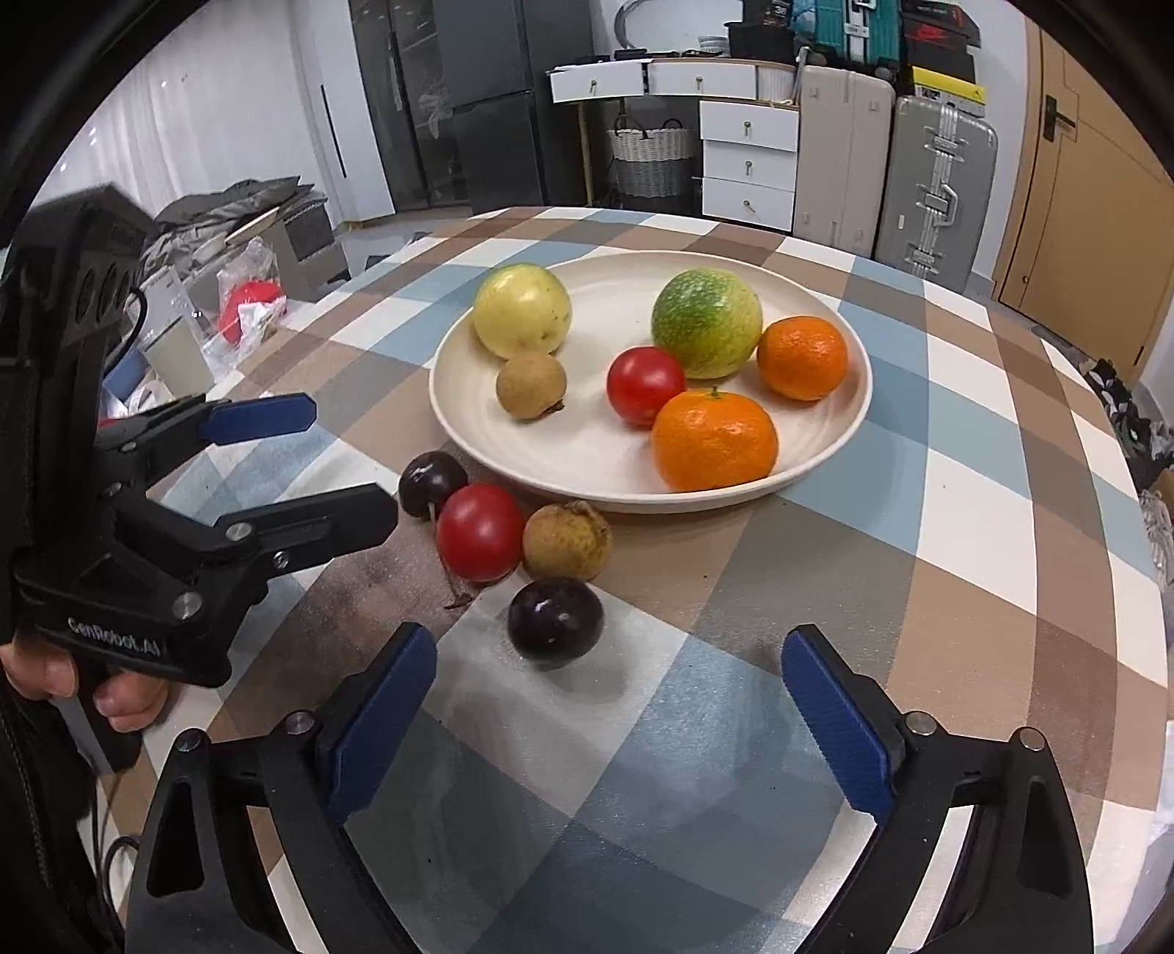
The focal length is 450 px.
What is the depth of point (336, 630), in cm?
13.7
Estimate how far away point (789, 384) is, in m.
0.170
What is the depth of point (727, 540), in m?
0.149
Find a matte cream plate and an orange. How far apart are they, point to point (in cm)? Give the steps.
Matte cream plate: pixel (580, 452), depth ≈ 17.5 cm
Orange: pixel (715, 439), depth ≈ 12.9 cm
Offset in the image plane ≈ 4.2 cm
Depth offset = 17.5 − 12.9 = 4.6 cm
Straight-line distance = √(offset in the image plane² + depth offset²) = √(4.2² + 4.6²) = 6.2 cm
